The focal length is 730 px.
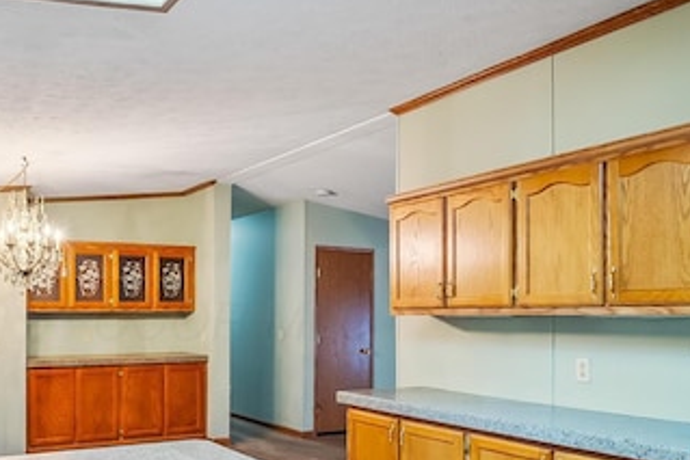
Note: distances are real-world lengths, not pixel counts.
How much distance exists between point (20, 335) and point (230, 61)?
3.74m

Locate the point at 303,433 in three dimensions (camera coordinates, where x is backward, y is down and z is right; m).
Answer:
(-7.53, 2.15, -0.44)

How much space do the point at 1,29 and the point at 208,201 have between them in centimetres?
437

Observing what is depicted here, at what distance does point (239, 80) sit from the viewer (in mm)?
3564

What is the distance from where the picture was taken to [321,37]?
310cm

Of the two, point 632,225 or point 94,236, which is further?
point 94,236

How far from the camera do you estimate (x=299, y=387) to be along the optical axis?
762cm

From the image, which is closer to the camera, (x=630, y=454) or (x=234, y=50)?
(x=630, y=454)

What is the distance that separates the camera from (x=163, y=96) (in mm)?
3662

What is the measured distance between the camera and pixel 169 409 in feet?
21.2

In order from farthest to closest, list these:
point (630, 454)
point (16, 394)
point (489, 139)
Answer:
1. point (16, 394)
2. point (489, 139)
3. point (630, 454)

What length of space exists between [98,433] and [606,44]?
4.96 meters

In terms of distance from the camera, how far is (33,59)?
2.94 m

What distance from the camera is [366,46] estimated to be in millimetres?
3282

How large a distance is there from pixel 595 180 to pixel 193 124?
2.31 metres

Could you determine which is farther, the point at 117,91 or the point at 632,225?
the point at 117,91

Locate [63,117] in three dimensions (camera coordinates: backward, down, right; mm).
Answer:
(-3830, -607, -1517)

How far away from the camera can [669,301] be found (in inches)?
108

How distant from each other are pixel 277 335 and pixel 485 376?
4.50m

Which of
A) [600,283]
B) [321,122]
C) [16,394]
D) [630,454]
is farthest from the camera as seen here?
[16,394]

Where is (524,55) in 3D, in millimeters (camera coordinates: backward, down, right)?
(-3687, -795, 806)

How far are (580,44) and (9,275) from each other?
4.33m

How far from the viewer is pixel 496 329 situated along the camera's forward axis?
12.5 ft
